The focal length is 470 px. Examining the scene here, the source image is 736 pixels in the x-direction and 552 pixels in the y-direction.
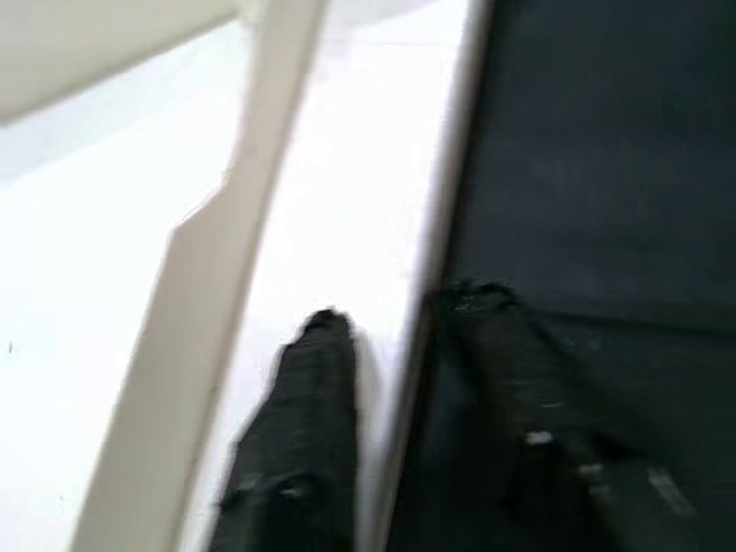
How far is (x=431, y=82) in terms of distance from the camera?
0.15m

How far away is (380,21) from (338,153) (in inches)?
2.15

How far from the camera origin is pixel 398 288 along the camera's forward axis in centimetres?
11.7

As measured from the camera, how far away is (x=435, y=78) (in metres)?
0.15

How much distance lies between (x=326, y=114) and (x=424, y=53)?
0.04m

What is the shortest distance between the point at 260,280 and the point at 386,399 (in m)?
0.06

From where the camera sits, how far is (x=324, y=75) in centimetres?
16.9

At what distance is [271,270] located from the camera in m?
0.14

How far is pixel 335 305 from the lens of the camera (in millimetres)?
125

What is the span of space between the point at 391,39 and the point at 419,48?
0.043 ft

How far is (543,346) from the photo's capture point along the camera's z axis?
0.07 meters

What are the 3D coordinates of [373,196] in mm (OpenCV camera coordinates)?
(1, -22, 139)

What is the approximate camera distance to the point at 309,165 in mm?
158

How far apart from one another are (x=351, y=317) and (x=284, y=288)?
2.7 centimetres

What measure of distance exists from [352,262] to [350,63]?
8.0 cm

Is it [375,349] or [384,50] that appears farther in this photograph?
[384,50]

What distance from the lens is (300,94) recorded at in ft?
0.56

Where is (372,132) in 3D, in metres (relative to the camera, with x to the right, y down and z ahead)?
(0.001, -0.044, 0.150)

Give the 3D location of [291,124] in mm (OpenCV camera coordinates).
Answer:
(-28, -52, 168)
